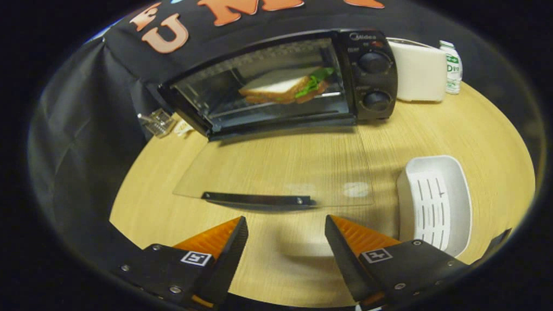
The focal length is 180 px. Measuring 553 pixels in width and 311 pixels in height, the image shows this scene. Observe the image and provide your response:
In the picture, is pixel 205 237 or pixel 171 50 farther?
pixel 171 50

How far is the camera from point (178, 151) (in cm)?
44.7

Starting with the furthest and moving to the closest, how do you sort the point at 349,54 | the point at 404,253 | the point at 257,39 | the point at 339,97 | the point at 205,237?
the point at 257,39 → the point at 339,97 → the point at 349,54 → the point at 205,237 → the point at 404,253

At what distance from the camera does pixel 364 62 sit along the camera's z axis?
158mm

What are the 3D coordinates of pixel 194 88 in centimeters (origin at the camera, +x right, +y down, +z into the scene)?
(-15.5, -14.4, 28.7)

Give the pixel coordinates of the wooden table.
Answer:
(455,125)

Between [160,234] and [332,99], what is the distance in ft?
1.42

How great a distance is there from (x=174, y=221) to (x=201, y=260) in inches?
10.78

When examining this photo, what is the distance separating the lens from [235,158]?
1.065 feet

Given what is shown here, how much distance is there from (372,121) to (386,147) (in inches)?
2.60

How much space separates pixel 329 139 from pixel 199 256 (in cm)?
25.3

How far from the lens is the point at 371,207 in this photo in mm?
179

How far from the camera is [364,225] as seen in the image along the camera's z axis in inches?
6.58

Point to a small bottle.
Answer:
(452, 67)

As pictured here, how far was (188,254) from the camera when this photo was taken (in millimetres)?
73

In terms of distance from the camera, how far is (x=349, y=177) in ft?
0.71

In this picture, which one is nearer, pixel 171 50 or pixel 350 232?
pixel 350 232

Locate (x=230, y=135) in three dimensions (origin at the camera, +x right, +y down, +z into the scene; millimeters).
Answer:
(-90, -44, 342)

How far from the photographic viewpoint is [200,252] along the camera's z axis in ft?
0.28
